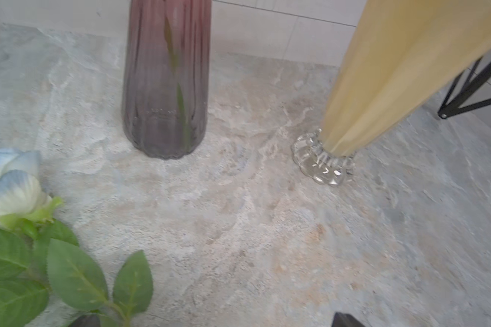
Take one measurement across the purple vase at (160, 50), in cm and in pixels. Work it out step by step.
Physical size ≈ 7.8 cm
Opposite edges: (126, 47), (209, 55)
Size in pixels = sqrt((209 - 126)^2 + (55 - 47)^2) = 83 px
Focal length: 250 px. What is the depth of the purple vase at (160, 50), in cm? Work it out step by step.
Distance = focal length * physical size / size in pixels = 250 * 7.8 / 83 = 23.5 cm
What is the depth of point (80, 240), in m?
0.222
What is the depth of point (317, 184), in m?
0.320
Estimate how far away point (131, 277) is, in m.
0.210
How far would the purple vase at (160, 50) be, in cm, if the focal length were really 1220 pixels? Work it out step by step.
Distance = focal length * physical size / size in pixels = 1220 * 7.8 / 83 = 114.7 cm
